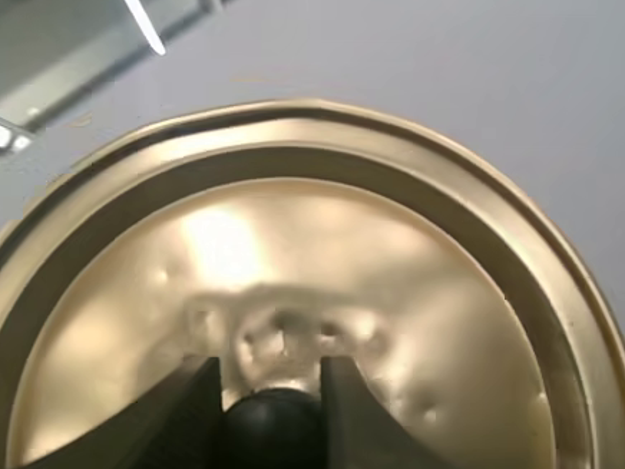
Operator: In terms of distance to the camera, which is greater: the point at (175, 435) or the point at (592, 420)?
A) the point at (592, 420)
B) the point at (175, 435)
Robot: A) the point at (592, 420)
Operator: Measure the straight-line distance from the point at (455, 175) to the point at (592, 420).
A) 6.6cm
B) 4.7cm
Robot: A) 6.6cm
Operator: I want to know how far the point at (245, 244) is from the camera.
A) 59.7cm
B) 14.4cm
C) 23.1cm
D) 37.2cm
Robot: B) 14.4cm
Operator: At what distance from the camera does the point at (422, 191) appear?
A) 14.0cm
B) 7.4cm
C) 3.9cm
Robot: A) 14.0cm
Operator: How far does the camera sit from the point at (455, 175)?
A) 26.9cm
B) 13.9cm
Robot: B) 13.9cm
